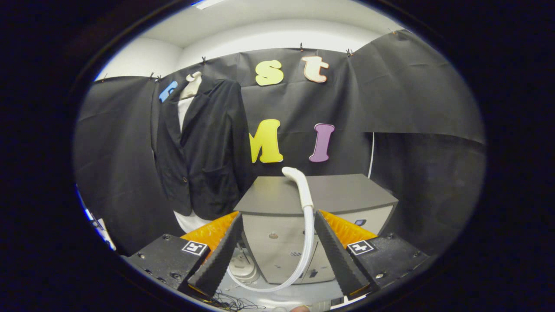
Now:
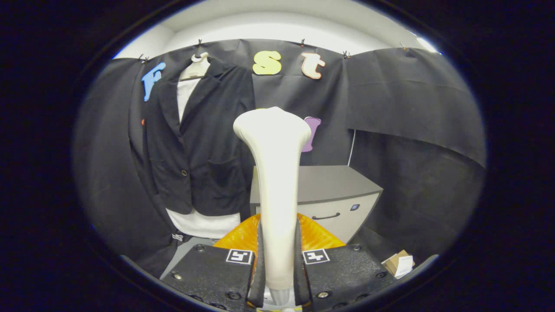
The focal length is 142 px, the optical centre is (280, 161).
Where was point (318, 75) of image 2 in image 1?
[323, 78]
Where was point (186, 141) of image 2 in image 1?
[185, 152]
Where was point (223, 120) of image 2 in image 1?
[214, 132]
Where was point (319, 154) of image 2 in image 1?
[335, 164]
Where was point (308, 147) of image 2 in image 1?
[323, 156]
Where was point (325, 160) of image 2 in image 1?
[344, 169]
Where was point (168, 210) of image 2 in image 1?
[175, 213]
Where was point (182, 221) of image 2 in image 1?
[186, 223]
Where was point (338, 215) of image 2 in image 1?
hidden
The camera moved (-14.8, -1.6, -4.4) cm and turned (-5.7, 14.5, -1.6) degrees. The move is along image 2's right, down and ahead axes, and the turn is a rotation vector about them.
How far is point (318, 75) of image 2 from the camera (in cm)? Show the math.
In image 1: (323, 78)
Lens distortion: too large to triangulate
Estimated depth ≈ 78.7 cm
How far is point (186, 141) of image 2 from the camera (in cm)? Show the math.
In image 1: (185, 152)
Lens distortion: too large to triangulate
Estimated depth ≈ 37.6 cm
